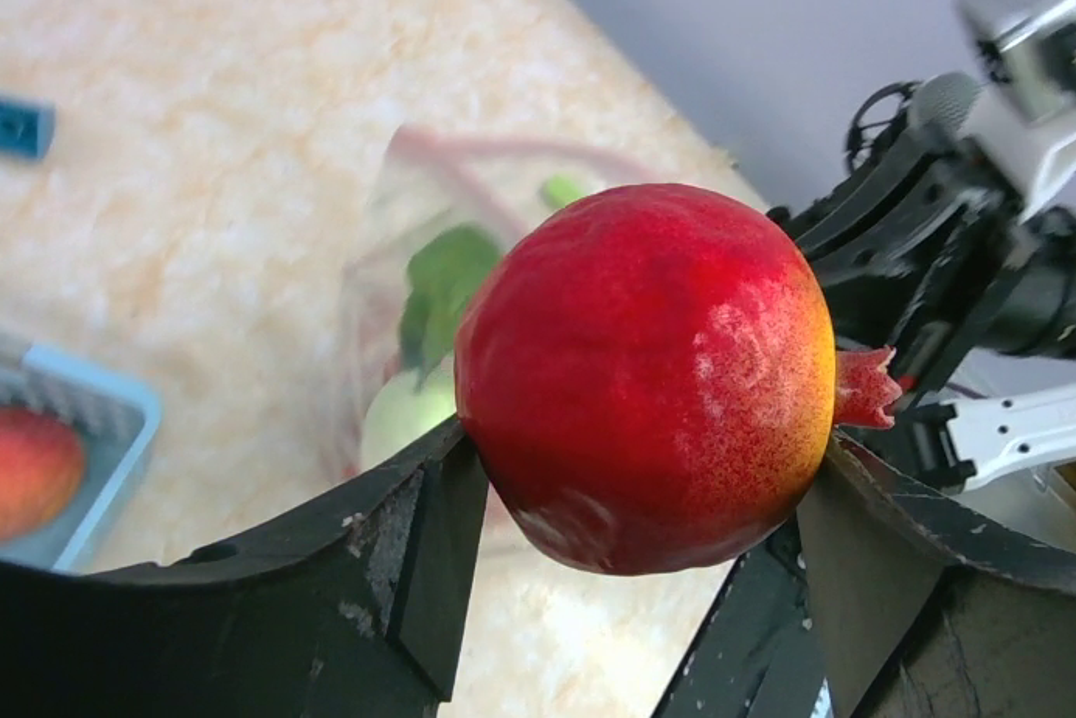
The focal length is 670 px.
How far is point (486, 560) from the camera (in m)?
0.47
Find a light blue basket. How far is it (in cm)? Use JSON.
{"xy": [25, 375], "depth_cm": 32.5}
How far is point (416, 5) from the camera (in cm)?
64.2
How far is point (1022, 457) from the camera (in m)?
0.50
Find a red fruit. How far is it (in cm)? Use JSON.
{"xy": [652, 375], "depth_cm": 10.2}
